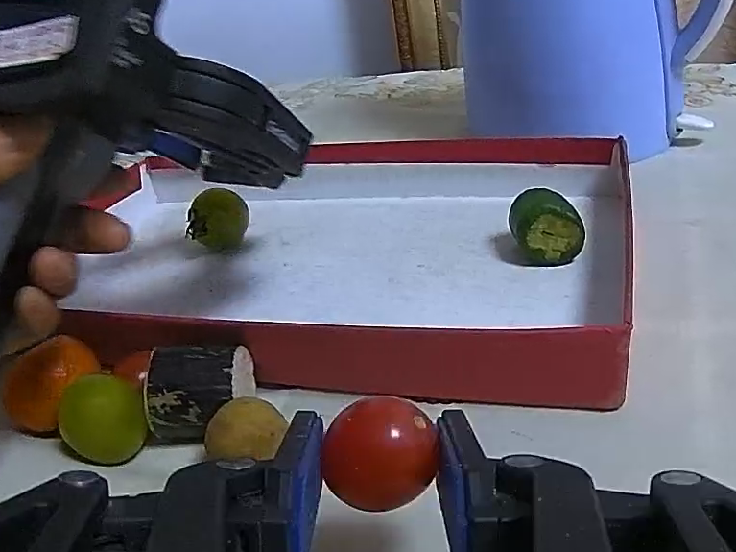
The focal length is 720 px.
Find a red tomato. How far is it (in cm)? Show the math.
Pixel: (382, 443)
Endpoints: (379, 396), (379, 511)
Size in pixels = 511 - 396 = 115 px
True size ~ 2.2 cm
Depth = focal length * true size / size in pixels = 720 * 2.2 / 115 = 13.8 cm
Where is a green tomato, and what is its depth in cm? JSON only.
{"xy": [105, 425], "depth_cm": 23.3}
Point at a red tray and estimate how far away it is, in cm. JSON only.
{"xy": [387, 235], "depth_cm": 38.0}
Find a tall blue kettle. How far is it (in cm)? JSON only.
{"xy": [574, 44], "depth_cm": 41.8}
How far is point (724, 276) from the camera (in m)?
0.297
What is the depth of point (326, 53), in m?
1.189
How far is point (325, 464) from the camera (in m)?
0.133
